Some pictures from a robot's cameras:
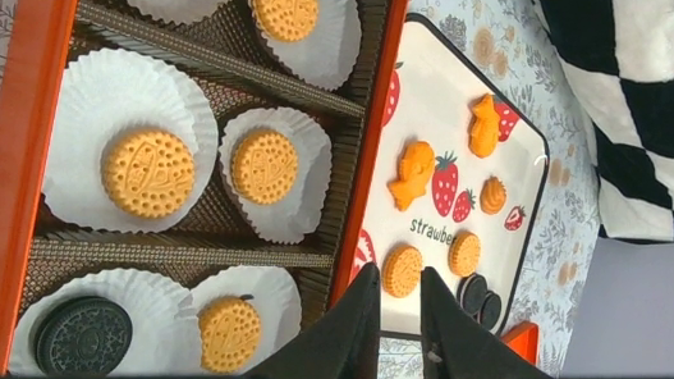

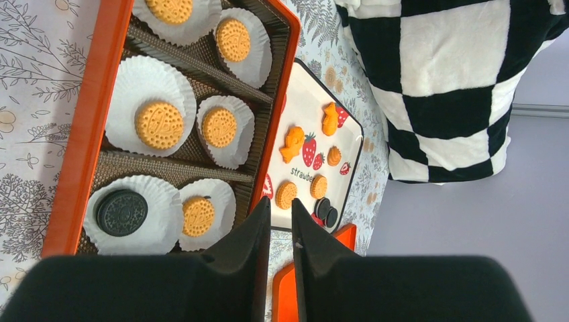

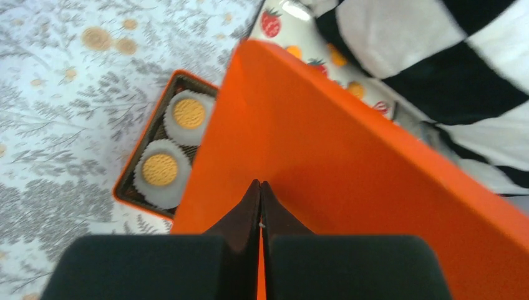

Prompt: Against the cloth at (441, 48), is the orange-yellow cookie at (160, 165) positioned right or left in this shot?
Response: Left

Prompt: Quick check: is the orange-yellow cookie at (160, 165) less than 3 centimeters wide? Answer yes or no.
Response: No

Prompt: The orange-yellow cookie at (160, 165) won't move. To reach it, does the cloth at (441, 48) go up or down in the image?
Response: Down

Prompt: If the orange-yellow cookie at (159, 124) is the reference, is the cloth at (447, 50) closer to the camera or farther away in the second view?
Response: Farther

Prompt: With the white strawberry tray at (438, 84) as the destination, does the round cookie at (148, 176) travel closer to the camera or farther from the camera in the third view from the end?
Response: Farther

